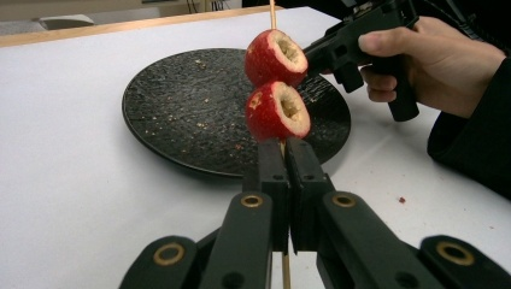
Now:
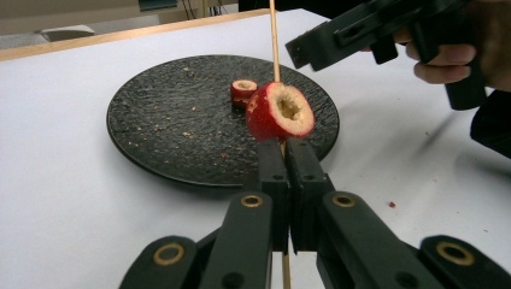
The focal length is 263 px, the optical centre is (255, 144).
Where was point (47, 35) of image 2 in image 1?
[45, 23]
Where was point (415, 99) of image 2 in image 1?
hidden
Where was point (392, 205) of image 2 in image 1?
[402, 200]
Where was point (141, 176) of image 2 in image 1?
[156, 165]
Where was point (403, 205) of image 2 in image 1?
[412, 200]
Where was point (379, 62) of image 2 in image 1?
moved
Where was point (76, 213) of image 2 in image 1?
[93, 199]
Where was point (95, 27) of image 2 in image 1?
[95, 17]
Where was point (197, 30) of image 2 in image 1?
[204, 24]
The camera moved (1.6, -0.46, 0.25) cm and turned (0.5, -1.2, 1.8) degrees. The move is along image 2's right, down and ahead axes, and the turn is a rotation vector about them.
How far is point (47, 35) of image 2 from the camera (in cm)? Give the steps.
In image 1: (45, 23)
Lens distortion: small
Corrected for the turn = (45, 23) rotated by (-0.5, 1.2, -1.8) degrees = (51, 34)
Parallax in x = 51 - 47 = 4 px, too small to triangulate
Depth by eye: about 129.5 cm
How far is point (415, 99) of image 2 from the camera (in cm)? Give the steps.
In image 1: hidden, so can't triangulate
Depth by eye: about 32.8 cm
